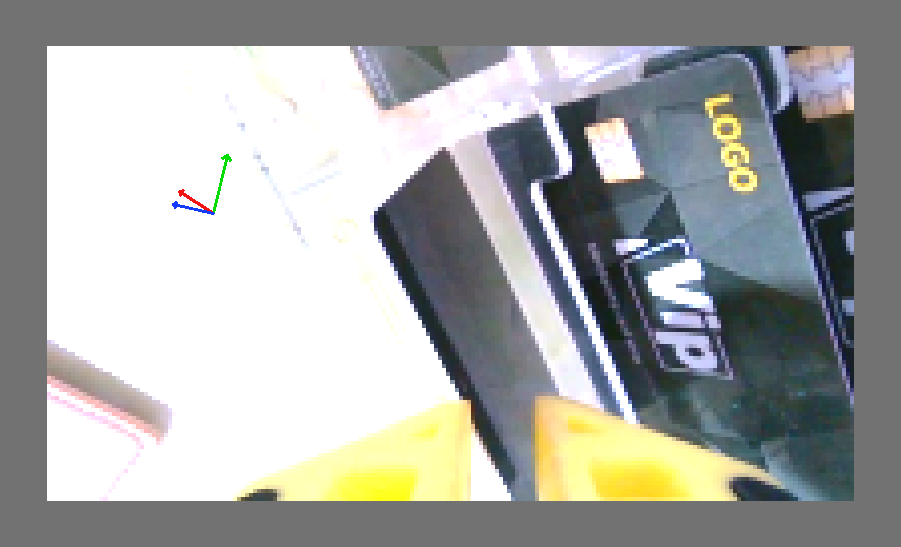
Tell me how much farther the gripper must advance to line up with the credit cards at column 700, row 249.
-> 0.4 inches
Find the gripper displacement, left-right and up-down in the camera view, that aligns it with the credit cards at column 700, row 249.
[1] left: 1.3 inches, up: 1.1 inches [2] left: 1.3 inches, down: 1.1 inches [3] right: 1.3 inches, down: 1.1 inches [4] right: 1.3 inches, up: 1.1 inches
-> 4
